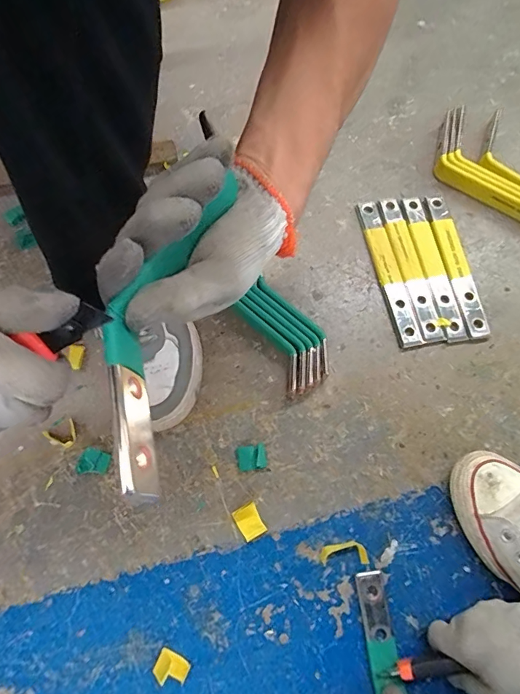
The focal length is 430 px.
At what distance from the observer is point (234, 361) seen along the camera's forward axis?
53.4cm

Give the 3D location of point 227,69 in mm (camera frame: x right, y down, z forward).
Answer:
(-51, -437, 675)

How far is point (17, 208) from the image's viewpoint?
576 millimetres

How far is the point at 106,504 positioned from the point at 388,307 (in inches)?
16.36

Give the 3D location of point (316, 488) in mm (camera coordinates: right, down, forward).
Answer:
(65, 162, 491)

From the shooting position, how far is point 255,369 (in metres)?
0.53

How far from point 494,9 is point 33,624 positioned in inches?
43.51

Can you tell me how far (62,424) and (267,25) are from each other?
71.0cm

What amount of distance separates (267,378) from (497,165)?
1.407 feet

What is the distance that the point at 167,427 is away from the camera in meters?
0.50

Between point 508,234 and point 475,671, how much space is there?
1.690 feet

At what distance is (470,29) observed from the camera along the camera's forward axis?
28.56 inches

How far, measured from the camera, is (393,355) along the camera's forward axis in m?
0.54

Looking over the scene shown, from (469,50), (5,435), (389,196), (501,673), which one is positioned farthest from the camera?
(469,50)

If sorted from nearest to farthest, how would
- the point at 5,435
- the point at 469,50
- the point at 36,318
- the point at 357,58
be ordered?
the point at 36,318, the point at 357,58, the point at 5,435, the point at 469,50

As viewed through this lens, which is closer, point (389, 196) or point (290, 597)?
point (290, 597)

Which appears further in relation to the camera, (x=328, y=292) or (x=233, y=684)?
(x=328, y=292)

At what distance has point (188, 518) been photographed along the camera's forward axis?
476mm

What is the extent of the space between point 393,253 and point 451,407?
21.3 cm

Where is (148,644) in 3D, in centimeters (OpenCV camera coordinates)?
(-11.4, 30.2, 43.5)

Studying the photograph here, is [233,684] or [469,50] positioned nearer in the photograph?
[233,684]

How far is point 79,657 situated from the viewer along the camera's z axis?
0.43 meters

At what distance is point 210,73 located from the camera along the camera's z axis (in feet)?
2.20
